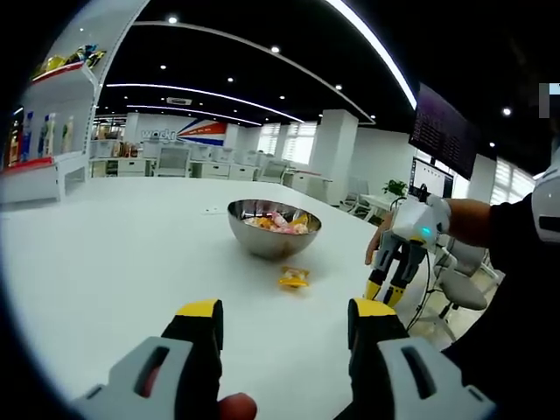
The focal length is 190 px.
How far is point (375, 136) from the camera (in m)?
4.528
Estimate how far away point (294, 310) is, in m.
0.250
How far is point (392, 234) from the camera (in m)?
0.260
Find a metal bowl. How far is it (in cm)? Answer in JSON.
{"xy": [271, 245], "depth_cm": 31.4}
